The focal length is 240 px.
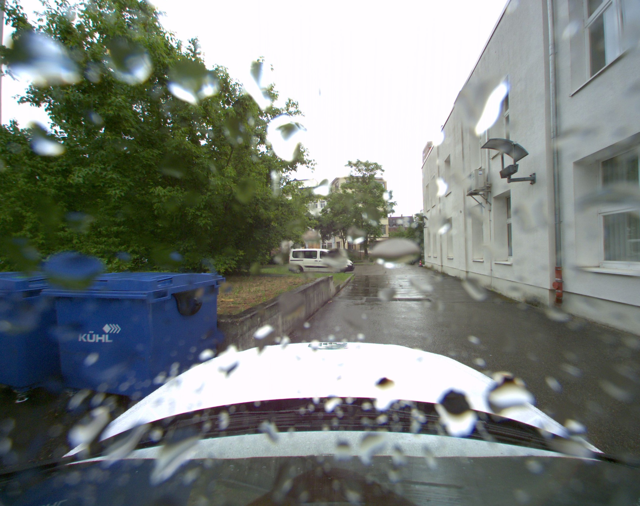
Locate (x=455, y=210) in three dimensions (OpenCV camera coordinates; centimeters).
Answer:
(691, -211, 1262)

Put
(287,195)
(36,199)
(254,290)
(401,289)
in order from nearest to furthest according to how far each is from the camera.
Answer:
(254,290) → (36,199) → (287,195) → (401,289)

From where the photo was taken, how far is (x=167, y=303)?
2198 mm

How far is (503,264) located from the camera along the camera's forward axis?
7.91 meters

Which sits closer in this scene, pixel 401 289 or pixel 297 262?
pixel 401 289

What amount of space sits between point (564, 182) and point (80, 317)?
859 cm

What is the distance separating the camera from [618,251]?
4.94 meters

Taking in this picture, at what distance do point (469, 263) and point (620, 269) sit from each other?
6.65 meters

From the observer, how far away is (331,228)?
3520 centimetres

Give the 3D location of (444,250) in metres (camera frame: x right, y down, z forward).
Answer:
(7.50, -0.06, 14.99)

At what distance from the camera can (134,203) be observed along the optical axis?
6465mm

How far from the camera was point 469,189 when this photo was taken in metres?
9.19

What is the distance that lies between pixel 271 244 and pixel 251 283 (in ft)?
10.2

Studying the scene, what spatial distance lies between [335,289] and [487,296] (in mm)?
5045

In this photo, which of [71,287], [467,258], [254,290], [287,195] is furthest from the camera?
[467,258]

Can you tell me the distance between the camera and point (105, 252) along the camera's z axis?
539 cm

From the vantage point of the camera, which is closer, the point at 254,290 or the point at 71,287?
the point at 71,287

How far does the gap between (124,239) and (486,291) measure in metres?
11.1

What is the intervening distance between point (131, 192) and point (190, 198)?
3.95 feet

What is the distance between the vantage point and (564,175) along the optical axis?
538cm

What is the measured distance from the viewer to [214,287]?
2.83 meters

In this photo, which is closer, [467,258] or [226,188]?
[226,188]

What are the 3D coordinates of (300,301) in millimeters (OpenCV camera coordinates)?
(-509, 1066, 5147)
